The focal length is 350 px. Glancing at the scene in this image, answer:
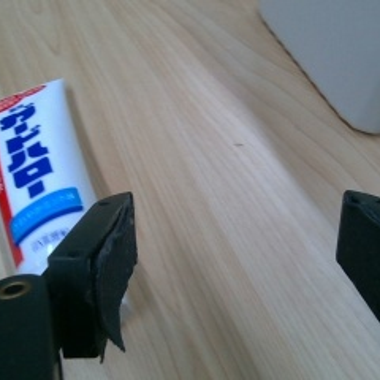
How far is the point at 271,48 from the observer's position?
9.46 inches

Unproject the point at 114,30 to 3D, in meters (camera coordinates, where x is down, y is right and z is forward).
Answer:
(-0.116, -0.055, 0.253)

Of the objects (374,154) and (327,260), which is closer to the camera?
(327,260)

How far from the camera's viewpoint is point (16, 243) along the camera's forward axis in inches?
5.92

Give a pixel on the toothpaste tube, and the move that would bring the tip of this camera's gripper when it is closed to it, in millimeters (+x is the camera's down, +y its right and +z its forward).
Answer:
(27, 179), offset (-11, -88, 48)

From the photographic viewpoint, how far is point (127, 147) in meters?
0.204

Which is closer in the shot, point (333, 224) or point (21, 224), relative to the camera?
point (21, 224)

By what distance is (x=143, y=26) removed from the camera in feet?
0.837

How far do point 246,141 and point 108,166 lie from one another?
0.267ft

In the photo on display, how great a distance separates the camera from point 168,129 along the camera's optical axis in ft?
0.689

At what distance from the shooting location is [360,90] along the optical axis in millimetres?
178

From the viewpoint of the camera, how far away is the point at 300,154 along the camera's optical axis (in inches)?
7.81

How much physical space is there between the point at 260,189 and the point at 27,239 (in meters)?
0.117

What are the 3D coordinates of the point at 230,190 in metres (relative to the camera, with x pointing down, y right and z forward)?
(0.000, 0.022, 0.189)

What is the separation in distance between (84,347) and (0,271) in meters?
0.125

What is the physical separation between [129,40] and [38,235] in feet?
0.533

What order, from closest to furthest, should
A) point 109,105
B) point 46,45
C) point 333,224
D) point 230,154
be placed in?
point 333,224 → point 230,154 → point 109,105 → point 46,45

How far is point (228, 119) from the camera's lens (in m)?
0.212
